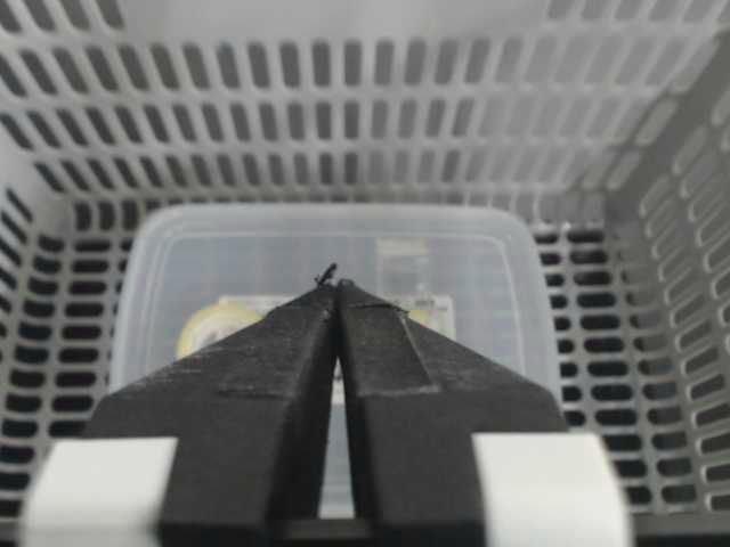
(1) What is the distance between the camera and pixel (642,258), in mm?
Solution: 445 mm
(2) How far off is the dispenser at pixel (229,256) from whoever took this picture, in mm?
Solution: 363 mm
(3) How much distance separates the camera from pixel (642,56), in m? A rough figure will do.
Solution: 0.37 m
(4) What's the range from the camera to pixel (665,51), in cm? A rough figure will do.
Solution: 36 cm
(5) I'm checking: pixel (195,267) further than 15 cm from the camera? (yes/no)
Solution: Yes
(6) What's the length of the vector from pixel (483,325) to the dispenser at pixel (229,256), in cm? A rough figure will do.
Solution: 13 cm
